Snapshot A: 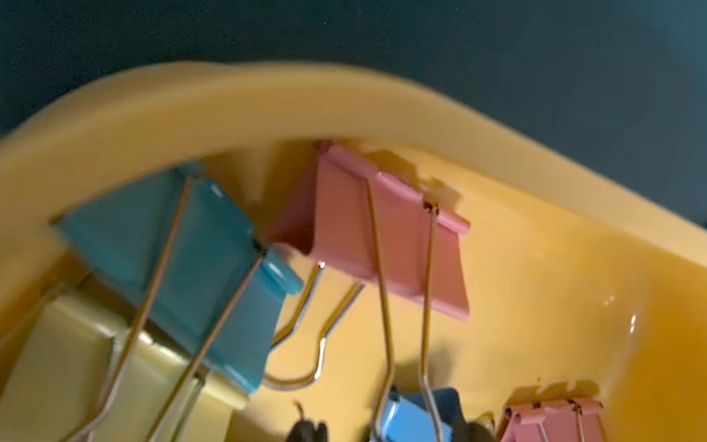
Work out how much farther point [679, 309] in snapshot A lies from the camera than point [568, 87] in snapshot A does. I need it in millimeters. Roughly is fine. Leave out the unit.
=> 37
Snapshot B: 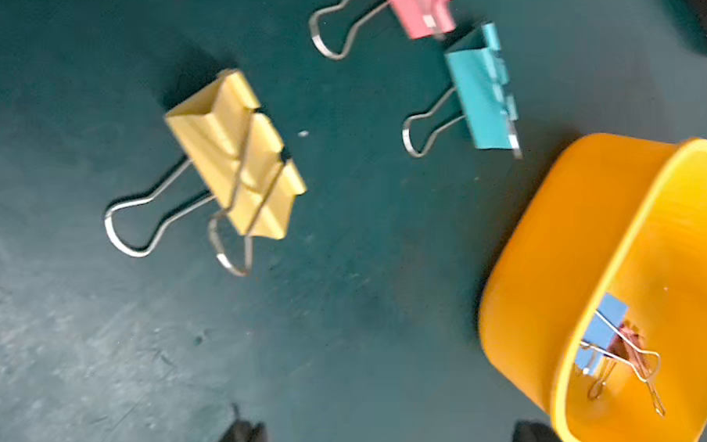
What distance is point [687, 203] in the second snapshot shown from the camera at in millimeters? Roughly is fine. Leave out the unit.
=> 309
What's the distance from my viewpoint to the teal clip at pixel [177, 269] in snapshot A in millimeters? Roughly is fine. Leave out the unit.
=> 103
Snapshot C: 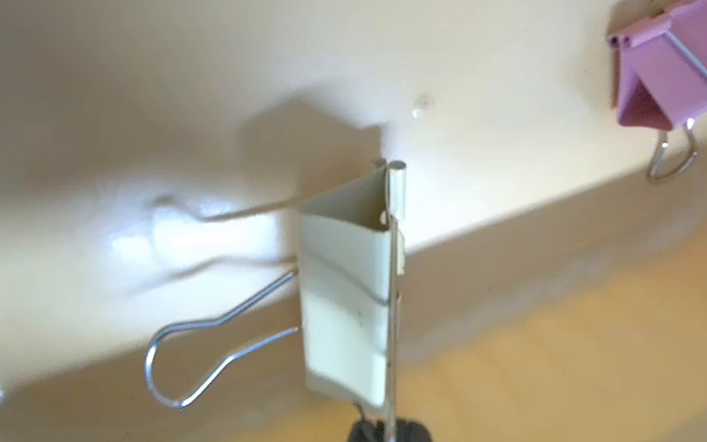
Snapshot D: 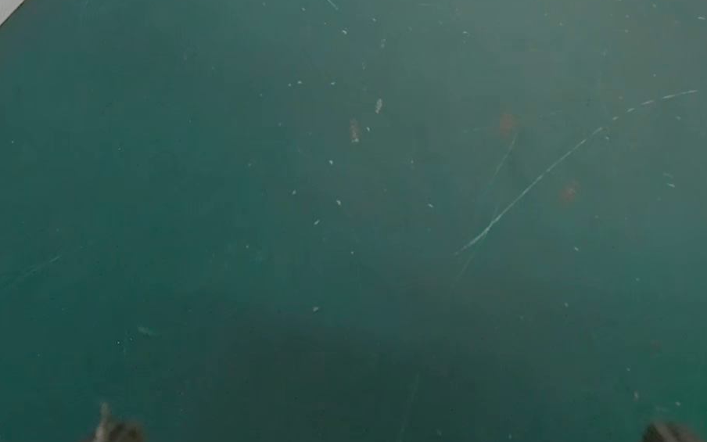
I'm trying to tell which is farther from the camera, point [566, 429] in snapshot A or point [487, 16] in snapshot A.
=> point [566, 429] in snapshot A
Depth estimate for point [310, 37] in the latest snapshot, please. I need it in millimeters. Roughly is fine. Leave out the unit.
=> 244
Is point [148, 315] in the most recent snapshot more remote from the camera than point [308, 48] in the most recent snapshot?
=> no
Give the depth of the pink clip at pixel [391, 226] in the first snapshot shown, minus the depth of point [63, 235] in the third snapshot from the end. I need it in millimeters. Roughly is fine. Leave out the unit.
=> -42
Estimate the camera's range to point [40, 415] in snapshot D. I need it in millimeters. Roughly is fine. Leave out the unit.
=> 170
